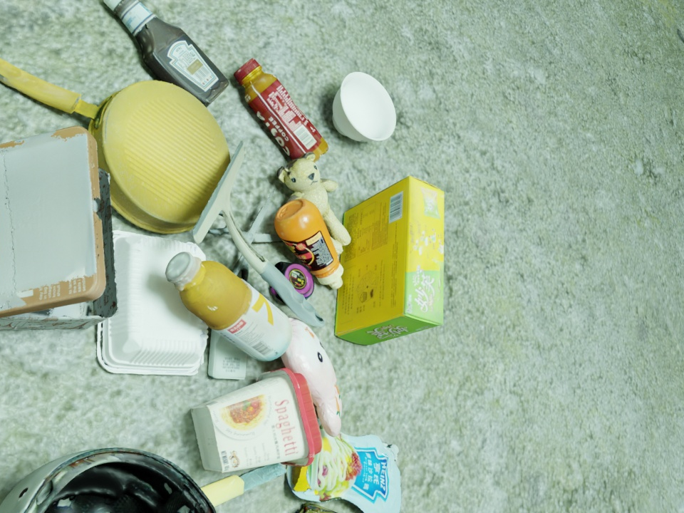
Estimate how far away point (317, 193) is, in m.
0.927
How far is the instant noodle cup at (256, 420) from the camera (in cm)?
78.2
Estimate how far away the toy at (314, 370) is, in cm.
86.1
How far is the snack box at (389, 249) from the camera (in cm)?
94.5
